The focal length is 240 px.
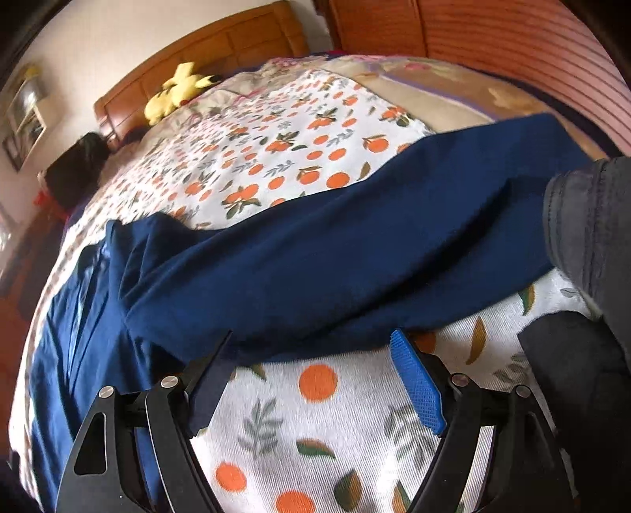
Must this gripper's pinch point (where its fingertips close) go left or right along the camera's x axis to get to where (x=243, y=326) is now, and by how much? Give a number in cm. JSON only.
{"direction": "left", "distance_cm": 4.0}

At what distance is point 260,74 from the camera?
0.915 metres

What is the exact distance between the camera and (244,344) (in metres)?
0.124

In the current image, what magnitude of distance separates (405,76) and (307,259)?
0.358m

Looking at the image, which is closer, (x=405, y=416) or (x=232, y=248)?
(x=405, y=416)

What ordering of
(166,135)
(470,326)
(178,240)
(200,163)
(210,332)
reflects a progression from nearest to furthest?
(470,326)
(210,332)
(178,240)
(200,163)
(166,135)

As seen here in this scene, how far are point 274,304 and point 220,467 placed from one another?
0.107 metres

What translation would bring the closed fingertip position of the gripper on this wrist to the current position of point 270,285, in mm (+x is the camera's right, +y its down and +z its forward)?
(-26, -27, 0)

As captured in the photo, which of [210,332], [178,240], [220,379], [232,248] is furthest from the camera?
[178,240]

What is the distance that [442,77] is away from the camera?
0.239 metres

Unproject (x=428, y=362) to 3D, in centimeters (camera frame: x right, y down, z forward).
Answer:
(4.2, 3.5, 7.9)

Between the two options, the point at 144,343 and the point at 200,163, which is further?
the point at 200,163

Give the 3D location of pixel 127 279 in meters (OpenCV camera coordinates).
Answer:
(-0.172, 0.010, 0.172)

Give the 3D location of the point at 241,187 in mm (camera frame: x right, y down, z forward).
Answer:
(-87, -95, 265)

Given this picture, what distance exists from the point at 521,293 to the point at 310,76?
2.010 feet

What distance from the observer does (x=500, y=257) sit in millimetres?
104

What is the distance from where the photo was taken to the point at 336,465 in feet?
0.303

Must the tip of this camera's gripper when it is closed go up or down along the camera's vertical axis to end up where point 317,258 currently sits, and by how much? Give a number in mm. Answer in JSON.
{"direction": "up", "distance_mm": 42}

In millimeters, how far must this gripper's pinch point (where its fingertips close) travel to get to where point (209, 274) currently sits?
79

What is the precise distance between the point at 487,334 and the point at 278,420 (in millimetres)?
120

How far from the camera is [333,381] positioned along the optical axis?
0.119 metres

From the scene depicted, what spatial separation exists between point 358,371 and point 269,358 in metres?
0.050

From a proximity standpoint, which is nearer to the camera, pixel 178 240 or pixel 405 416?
pixel 405 416

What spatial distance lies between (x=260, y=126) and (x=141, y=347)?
41.3 centimetres

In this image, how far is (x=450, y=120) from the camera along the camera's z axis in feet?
0.597

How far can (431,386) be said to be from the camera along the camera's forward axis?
66mm

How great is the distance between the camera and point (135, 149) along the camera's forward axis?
94.7cm
